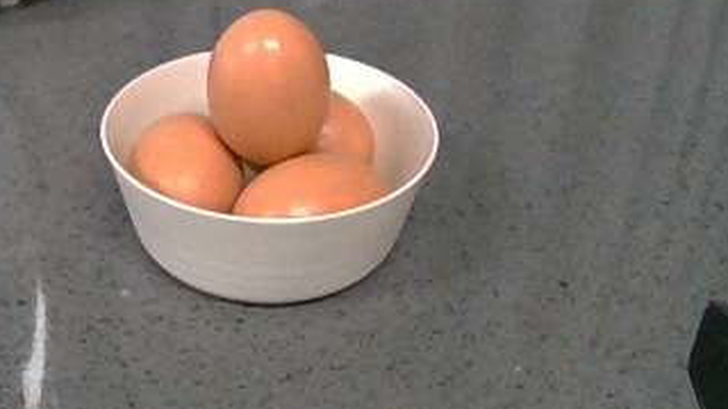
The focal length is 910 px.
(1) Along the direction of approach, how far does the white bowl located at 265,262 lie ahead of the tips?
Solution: Roughly 0.15 meters
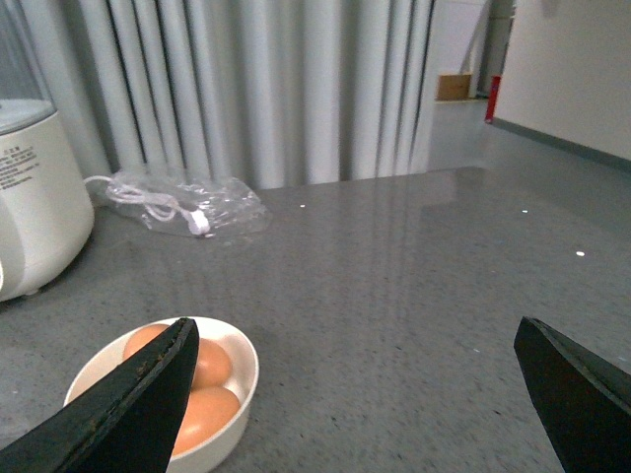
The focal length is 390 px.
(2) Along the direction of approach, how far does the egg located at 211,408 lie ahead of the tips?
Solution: Roughly 0.08 meters
